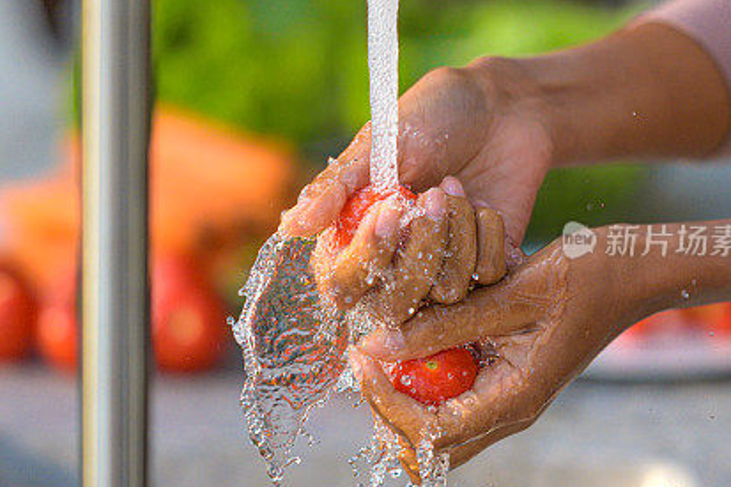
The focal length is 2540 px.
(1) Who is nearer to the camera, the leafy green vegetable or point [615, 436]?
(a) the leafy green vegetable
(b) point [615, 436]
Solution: b
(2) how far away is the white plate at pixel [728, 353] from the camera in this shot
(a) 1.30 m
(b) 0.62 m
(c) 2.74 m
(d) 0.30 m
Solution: a
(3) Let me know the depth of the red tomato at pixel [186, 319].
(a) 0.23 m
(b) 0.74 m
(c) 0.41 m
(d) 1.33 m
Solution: d
